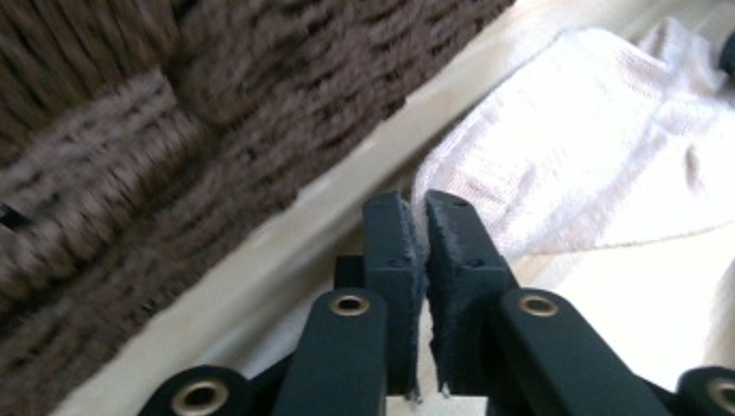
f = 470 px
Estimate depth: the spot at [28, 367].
11.1 centimeters
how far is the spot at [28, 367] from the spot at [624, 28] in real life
23.7 centimeters
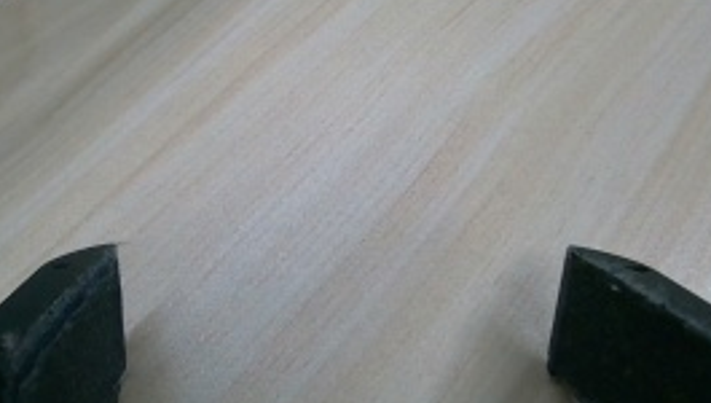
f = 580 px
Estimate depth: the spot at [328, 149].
13.0 centimeters
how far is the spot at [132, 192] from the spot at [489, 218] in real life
7.5 centimeters
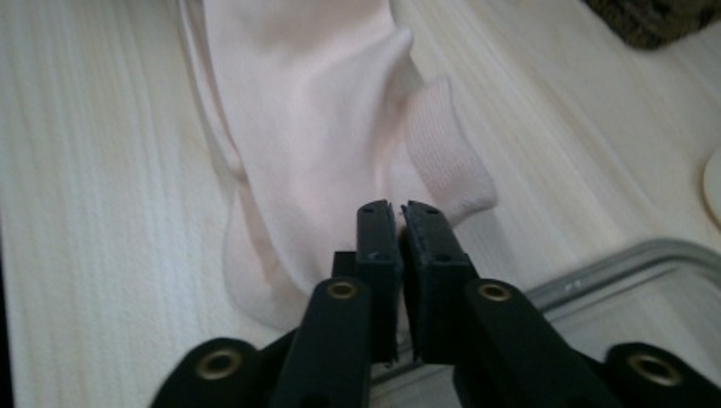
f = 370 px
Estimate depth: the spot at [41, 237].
13.0 centimeters
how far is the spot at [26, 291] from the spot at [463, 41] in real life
19.8 centimeters
